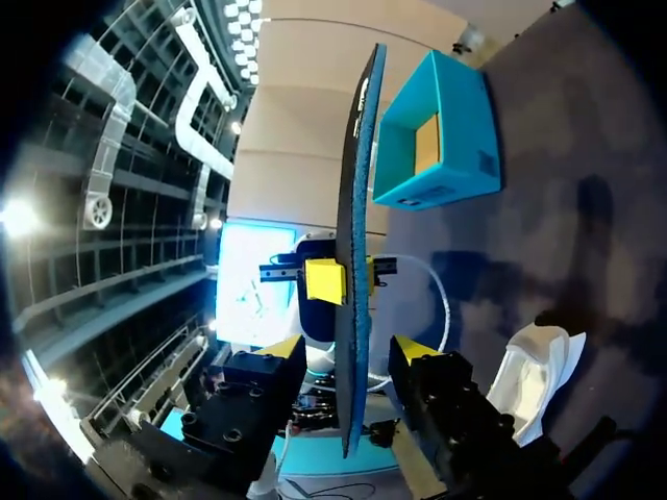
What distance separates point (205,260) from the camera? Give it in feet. 18.0
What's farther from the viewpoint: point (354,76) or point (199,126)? point (199,126)
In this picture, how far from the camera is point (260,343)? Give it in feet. 5.5
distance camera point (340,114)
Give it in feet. 6.0
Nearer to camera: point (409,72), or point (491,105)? point (491,105)
